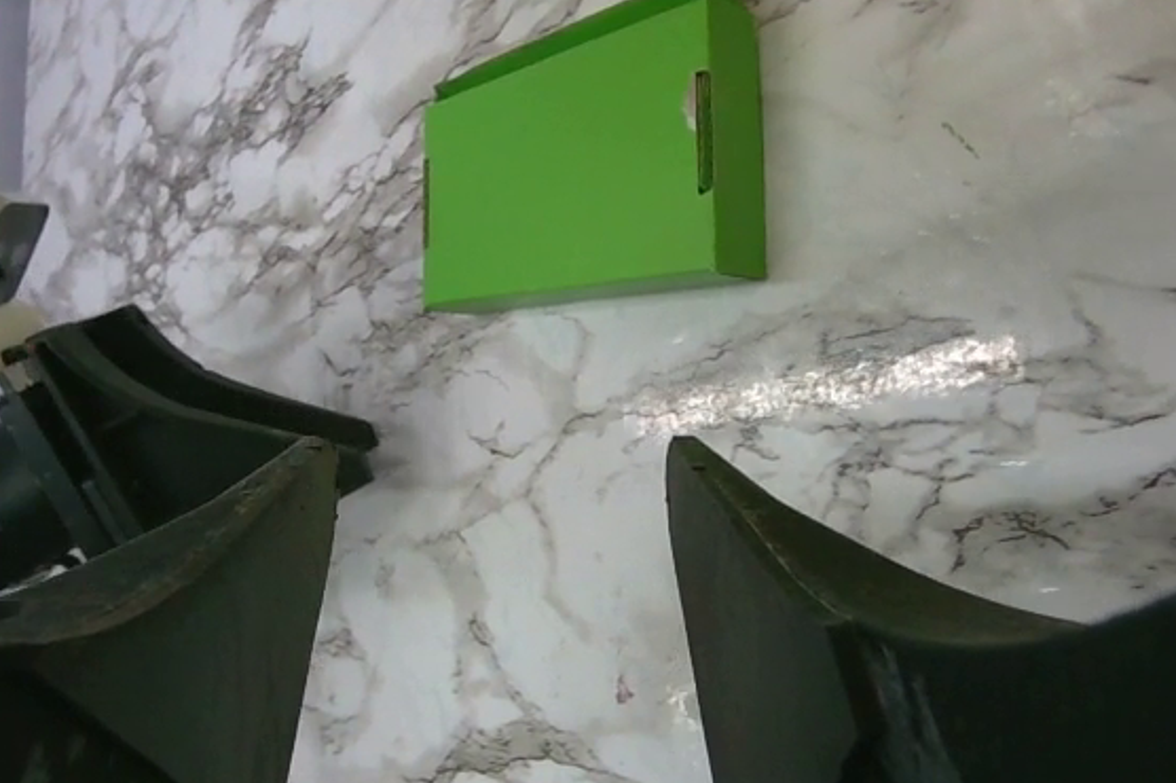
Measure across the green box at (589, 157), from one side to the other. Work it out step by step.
Actual size ≈ 9.2 cm
Opposite edges: (573, 23), (606, 294)
Apparent size = √((606 − 573)² + (294 − 23)²) = 273 px
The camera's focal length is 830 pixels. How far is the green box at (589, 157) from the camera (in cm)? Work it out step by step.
Depth = focal length × actual size ÷ apparent size = 830 × 9.2 ÷ 273 = 28.0 cm
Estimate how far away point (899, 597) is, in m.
0.078
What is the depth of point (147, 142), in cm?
58.4
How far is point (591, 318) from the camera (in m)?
0.289
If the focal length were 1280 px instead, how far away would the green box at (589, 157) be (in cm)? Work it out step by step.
Depth = focal length × actual size ÷ apparent size = 1280 × 9.2 ÷ 273 = 43.1 cm
